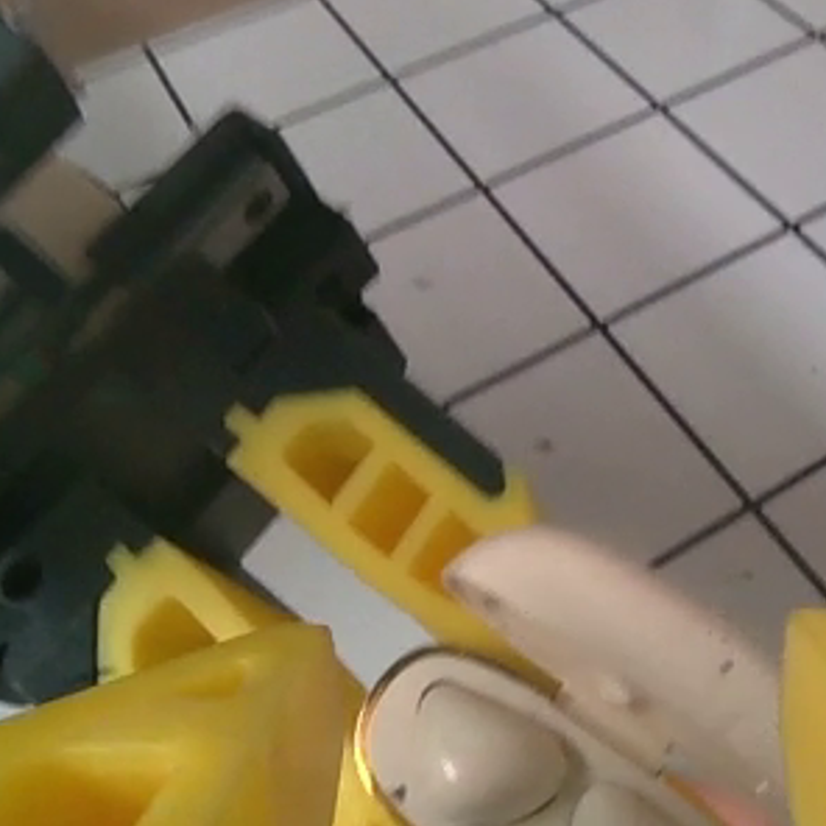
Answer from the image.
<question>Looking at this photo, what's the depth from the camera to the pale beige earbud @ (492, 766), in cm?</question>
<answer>Looks like 13 cm.</answer>
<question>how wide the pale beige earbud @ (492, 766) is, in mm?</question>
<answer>About 17 mm, judging by the image.</answer>
